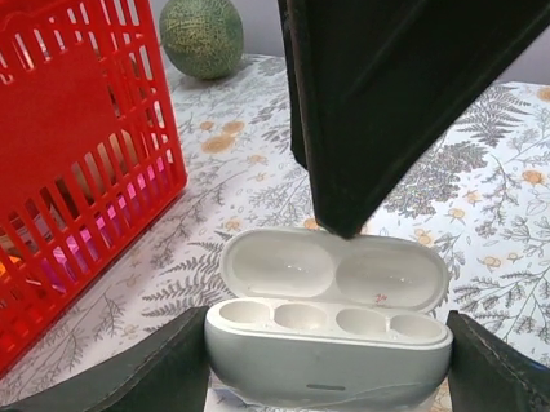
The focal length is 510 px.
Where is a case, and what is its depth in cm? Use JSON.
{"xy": [327, 328], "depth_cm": 13.1}
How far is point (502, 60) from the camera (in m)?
0.111
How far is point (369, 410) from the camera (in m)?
0.133
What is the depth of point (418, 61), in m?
0.117
